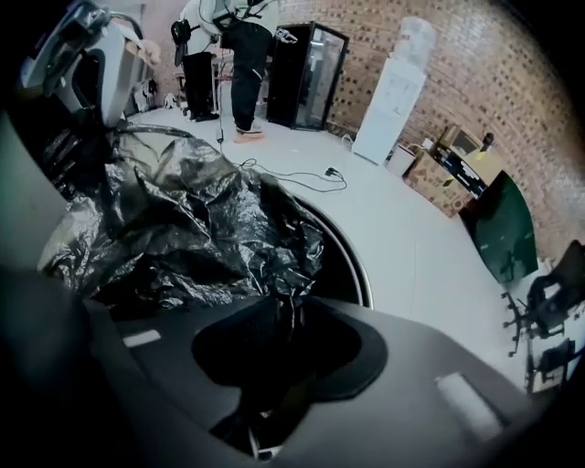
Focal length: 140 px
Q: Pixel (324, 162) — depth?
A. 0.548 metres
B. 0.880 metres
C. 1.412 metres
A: B
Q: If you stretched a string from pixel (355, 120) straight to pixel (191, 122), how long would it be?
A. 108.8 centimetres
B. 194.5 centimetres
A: B
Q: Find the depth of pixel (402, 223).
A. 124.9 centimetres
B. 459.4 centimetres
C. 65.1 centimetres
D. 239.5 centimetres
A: C
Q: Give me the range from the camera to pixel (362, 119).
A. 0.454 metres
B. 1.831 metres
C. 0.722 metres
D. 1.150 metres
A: D
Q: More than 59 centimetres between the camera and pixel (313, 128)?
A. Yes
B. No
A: A
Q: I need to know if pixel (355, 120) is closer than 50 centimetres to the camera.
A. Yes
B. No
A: B
